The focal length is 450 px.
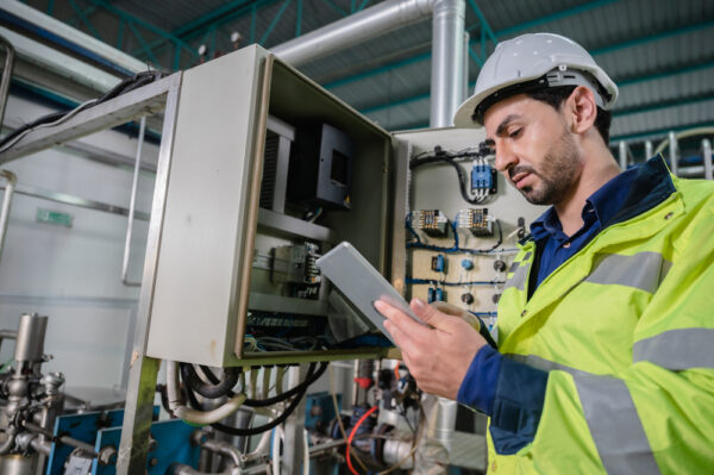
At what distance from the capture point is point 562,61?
872 mm

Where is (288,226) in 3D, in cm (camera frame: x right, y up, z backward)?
(-22, 3, -144)

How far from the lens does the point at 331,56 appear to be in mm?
4680

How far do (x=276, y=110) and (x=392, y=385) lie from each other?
4.42ft

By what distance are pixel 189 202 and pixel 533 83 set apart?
83 cm

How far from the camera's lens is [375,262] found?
1.64 metres

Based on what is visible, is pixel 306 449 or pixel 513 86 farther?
pixel 306 449

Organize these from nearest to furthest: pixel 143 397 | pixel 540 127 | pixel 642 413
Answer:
pixel 642 413
pixel 540 127
pixel 143 397

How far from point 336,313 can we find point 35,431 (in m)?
1.14

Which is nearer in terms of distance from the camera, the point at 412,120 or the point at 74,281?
the point at 74,281

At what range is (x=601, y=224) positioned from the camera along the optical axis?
2.47 ft

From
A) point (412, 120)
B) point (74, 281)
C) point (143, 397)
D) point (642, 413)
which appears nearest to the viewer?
point (642, 413)

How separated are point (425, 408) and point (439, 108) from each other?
140 centimetres

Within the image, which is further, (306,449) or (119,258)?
(119,258)

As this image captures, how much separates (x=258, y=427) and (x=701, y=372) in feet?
3.87

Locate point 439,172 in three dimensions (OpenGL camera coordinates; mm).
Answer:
(319, 252, -1728)

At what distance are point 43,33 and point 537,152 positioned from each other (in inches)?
96.5

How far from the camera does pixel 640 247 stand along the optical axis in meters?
0.65

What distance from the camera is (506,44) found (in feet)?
3.31

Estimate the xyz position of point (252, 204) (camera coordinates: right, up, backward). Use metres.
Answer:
(-0.24, 0.08, -1.04)

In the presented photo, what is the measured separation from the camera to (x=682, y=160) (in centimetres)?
289

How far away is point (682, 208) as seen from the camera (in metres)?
0.63

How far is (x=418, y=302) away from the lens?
65cm
